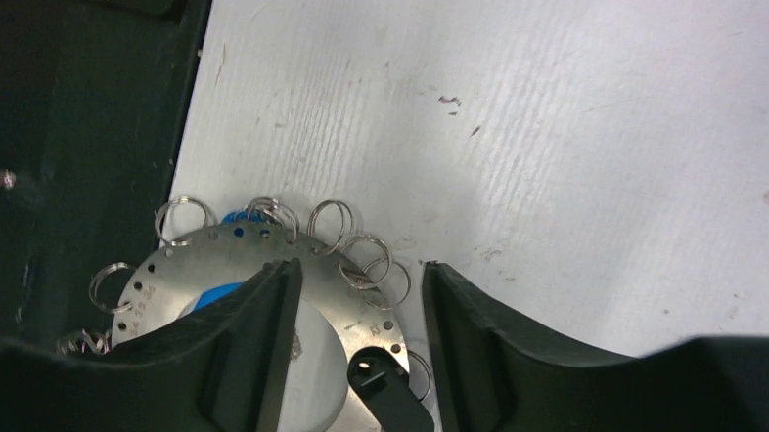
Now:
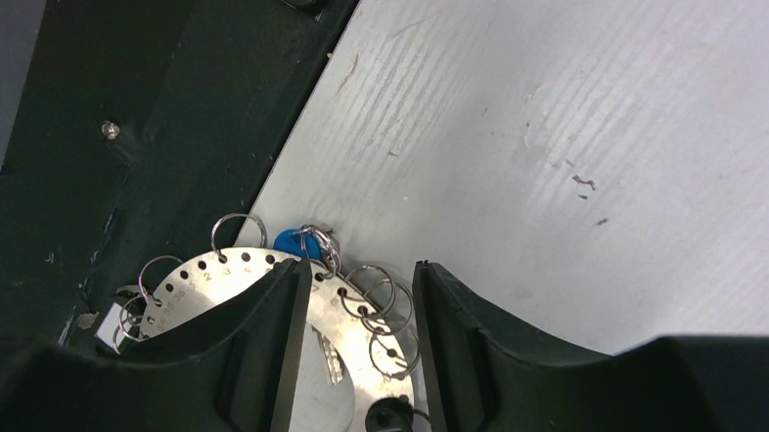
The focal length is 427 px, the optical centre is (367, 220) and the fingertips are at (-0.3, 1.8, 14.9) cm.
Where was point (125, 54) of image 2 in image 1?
[5, 101]
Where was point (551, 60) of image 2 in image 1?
[388, 5]
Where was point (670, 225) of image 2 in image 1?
[531, 116]
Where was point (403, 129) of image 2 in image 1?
[283, 100]
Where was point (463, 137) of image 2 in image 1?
[336, 92]
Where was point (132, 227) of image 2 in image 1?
[52, 272]
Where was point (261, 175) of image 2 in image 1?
[166, 182]
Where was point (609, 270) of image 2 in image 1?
[496, 172]
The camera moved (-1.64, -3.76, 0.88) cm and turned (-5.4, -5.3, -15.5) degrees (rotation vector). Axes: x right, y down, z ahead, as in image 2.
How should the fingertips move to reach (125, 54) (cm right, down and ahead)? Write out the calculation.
Same point in image 1: (5, 101)
Lens distortion: small
With the camera's turn undone = (5, 101) rotated by (5.4, 5.3, 15.5) degrees = (103, -20)
Disparity in y = -20 - 54 = -74 px
Pixels from centre = -20 - 220 = -240 px
Depth = (focal length * move down - pixels from centre * move ahead) / disparity = (427 * (-3.76) - (-240) * 0.88) / (-74) = (-1605.52 - (-211.2)) / (-74) = -1394.32 / (-74) = 18.8 cm
Right of the camera: about -10.8 cm
Down from the camera: about -7.5 cm
From the fingertips = (right, down, depth) - fingertips = (-10.8, -7.5, 18.8) - (-0.3, 1.8, 14.9) = (-10.5, -9.3, 3.9) cm
Would closing now pinch that exact spot? no
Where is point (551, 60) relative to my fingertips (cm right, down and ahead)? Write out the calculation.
Same point in image 1: (388, 5)
Lens distortion: small
With the camera's turn undone = (388, 5) rotated by (5.4, 5.3, 15.5) degrees = (496, -31)
Disparity in y = -31 - 60 = -91 px
Pixels from centre = -31 - 220 = -251 px
Depth = (focal length * move down - pixels from centre * move ahead) / disparity = (427 * (-3.76) - (-251) * 0.88) / (-91) = (-1605.52 - (-220.88)) / (-91) = -1384.64 / (-91) = 15.2 cm
Right of the camera = (x - centre x) * depth / focal length = (551 - 367) * 15.2 / 427 = 6.5 cm
Down from the camera = (y - centre y) * depth / focal length = (60 - 220) * 15.2 / 427 = -5.7 cm
From the fingertips = (right, down, depth) - fingertips = (6.5, -5.7, 15.2) - (-0.3, 1.8, 14.9) = (6.8, -7.5, 0.3) cm
Would closing now pinch that exact spot? no
